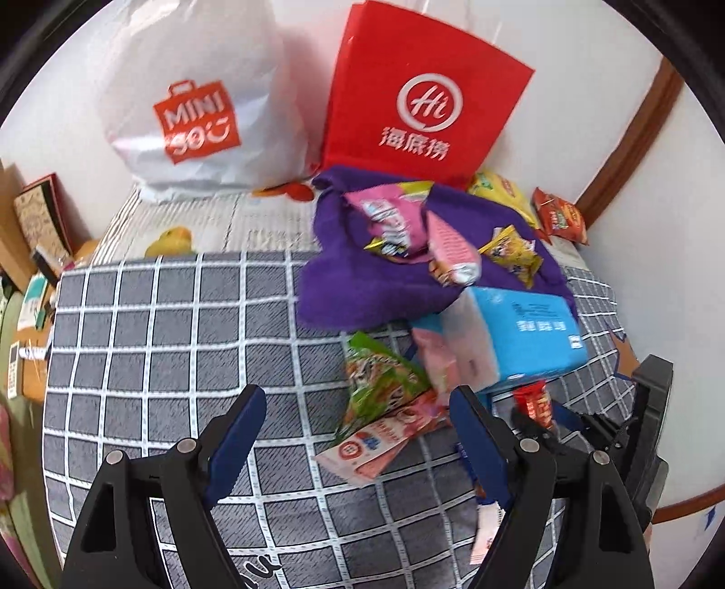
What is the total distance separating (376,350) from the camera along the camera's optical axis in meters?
0.215

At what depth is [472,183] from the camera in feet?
1.325

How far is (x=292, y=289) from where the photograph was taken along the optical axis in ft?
0.782

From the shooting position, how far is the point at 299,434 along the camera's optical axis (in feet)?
0.594

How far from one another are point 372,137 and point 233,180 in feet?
0.596

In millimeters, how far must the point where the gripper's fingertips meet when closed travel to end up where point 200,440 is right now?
78

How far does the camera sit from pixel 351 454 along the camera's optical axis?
0.143 meters

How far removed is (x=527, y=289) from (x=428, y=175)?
214 mm

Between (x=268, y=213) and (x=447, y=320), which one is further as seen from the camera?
(x=268, y=213)

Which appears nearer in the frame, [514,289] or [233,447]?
[233,447]

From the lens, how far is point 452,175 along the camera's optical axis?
357 millimetres

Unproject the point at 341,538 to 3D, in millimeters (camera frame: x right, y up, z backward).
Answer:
(-11, -148, -140)

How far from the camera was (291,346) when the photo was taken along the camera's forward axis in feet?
0.706

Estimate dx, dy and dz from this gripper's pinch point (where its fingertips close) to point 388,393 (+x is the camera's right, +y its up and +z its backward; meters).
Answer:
(0.019, -0.013, -0.033)

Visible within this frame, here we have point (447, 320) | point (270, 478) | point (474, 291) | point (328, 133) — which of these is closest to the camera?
point (270, 478)

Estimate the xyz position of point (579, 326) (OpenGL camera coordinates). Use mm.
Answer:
(341, -18, -328)

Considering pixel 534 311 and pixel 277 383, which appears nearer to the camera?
pixel 277 383

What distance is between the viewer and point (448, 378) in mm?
194

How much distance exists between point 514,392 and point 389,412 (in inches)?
5.52

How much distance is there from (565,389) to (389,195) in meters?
0.301

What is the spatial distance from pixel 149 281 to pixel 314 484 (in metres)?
0.218

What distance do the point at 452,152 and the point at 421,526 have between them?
1.394 ft

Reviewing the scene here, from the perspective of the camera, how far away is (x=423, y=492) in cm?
17.3

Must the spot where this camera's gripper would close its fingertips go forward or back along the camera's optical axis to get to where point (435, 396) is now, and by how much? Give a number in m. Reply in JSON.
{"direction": "forward", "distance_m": 0.069}

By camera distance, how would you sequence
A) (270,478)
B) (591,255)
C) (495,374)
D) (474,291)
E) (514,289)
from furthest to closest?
(591,255) > (514,289) > (474,291) > (495,374) > (270,478)

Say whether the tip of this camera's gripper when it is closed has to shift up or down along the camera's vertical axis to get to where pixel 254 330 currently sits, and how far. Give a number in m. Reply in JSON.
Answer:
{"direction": "up", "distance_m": 0.022}

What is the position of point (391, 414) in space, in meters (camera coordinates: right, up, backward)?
(0.023, -0.068, -0.181)
